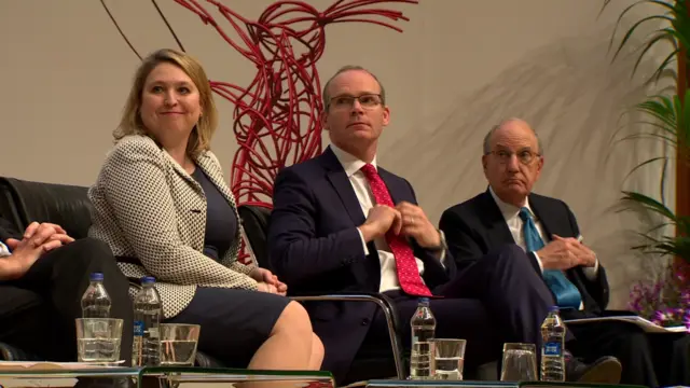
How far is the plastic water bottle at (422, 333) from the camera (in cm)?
641.8
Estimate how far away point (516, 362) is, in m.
5.309
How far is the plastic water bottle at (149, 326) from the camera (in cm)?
521.9
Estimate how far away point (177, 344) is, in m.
4.895
